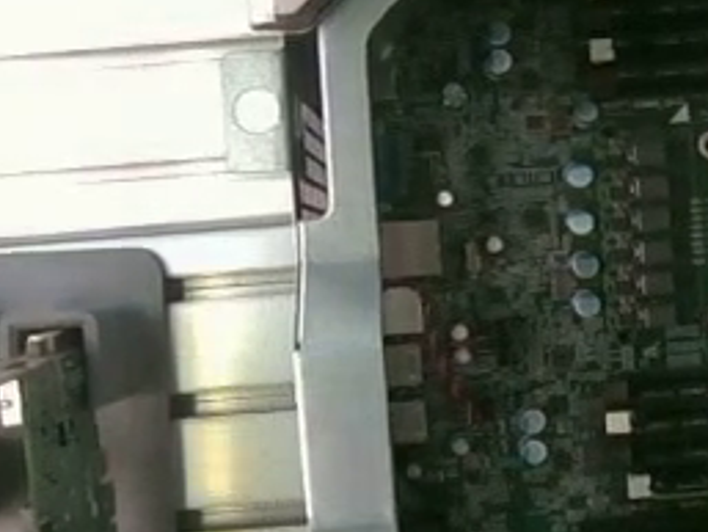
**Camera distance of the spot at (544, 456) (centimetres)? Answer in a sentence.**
From the viewpoint of this photo, the spot at (544, 456) is 34 cm away.

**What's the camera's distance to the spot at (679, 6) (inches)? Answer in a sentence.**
The camera sees the spot at (679, 6) at a depth of 13 in.

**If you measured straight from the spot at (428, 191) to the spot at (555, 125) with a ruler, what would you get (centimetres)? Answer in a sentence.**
A straight line from the spot at (428, 191) to the spot at (555, 125) would be 5 cm long.

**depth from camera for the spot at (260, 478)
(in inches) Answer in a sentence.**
The z-distance from the camera to the spot at (260, 478) is 15 in.

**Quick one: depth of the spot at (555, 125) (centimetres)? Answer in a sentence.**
The camera is separated from the spot at (555, 125) by 35 cm.

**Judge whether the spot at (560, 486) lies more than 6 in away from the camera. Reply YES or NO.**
YES

